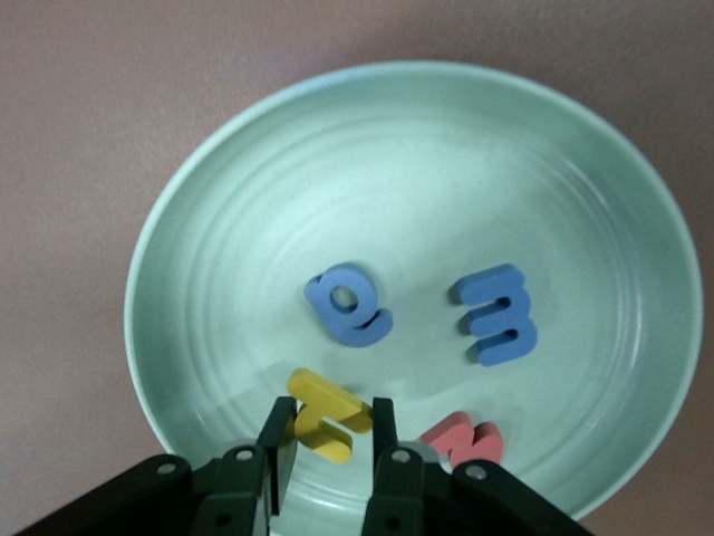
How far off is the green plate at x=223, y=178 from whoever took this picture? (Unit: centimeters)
roughly 14.7 centimeters
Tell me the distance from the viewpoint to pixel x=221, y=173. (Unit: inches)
roughly 5.7 inches
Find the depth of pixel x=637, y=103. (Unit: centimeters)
roughly 14.6 centimeters
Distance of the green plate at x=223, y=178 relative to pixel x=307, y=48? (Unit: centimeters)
roughly 5.1 centimeters
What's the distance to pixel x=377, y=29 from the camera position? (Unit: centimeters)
roughly 14.0 centimeters
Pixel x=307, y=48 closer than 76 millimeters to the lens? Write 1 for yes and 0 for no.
0
